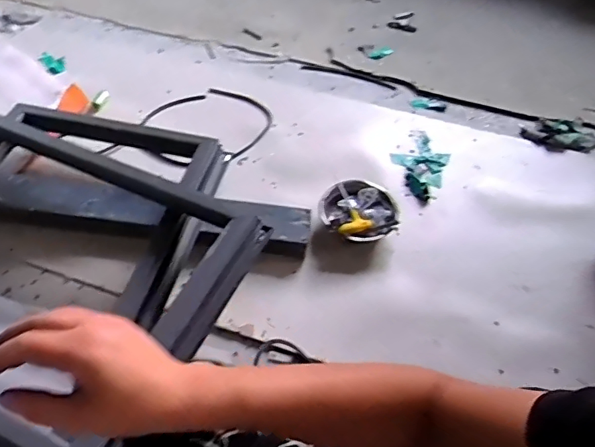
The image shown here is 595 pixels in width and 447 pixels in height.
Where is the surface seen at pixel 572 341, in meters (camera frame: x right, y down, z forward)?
(0.550, 0.237, 1.050)

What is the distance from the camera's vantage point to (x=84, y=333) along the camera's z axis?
1.181 ft

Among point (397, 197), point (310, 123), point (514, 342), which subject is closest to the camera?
point (514, 342)

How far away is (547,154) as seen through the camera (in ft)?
4.53

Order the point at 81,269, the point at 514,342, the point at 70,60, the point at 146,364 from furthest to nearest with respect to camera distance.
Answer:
1. the point at 70,60
2. the point at 81,269
3. the point at 514,342
4. the point at 146,364

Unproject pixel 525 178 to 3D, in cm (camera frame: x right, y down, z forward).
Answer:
(58.0, -11.4, 133.6)

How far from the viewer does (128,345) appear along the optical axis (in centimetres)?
37.0

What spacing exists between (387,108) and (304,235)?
1.950ft

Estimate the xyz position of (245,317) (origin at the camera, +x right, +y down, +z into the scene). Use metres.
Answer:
(-0.109, 0.197, 1.102)

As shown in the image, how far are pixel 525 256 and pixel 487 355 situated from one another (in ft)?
0.92

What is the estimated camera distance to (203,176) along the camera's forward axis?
1.32 meters

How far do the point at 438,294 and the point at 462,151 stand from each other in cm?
45.4

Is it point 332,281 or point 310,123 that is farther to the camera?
point 310,123

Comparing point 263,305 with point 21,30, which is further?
point 21,30

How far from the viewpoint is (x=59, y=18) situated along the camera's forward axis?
196.7 centimetres

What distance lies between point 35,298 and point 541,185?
1225mm

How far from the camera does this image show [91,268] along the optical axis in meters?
1.17

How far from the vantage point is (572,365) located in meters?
1.02

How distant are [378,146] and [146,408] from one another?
1.18 m

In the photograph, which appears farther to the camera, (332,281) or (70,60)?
(70,60)

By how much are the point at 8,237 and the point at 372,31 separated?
1.30 m

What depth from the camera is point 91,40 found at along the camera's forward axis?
1.79 metres

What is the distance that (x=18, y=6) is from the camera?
2001 millimetres
